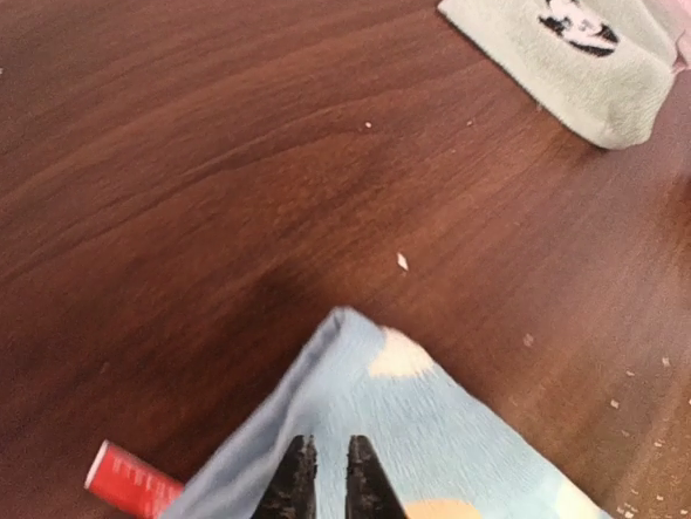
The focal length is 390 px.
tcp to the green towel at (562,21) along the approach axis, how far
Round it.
0.15 metres

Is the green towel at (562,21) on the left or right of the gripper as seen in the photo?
Right

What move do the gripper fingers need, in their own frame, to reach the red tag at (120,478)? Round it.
Left by 0.07 metres, then down by 0.02 metres, then back by 0.00 metres

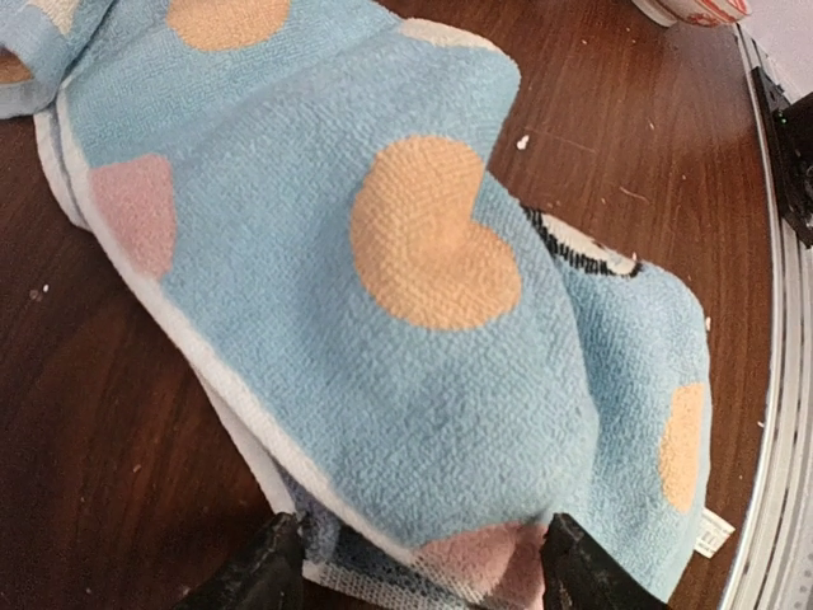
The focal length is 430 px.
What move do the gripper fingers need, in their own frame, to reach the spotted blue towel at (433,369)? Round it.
Right by 0.00 metres, then up by 0.04 metres, then forward by 0.01 metres

